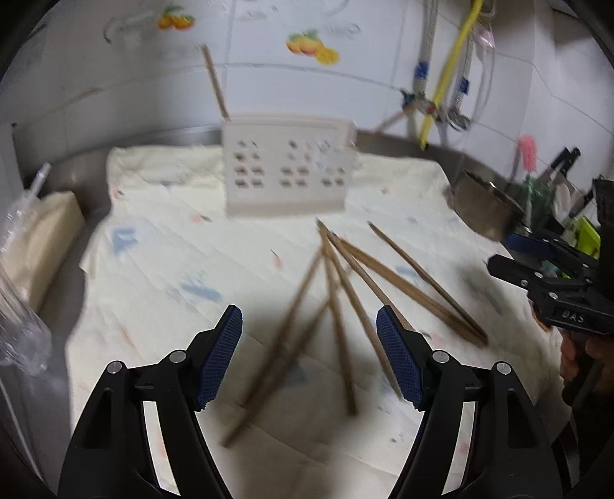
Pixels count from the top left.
Give the depth of the pale printed cloth at x=161, y=246 relative to the camera. A rough figure will do. Say it as you would aloud.
Twenty-six centimetres

Where in the image can you see a steel pot?
x=486, y=205

Nearer to camera: the spot at pixel x=345, y=186, or the spot at pixel x=390, y=369?
The spot at pixel x=390, y=369

What's the camera's distance to the spot at pixel x=392, y=442? A rough figure will do. Say it as you would aloud.
Thirteen centimetres

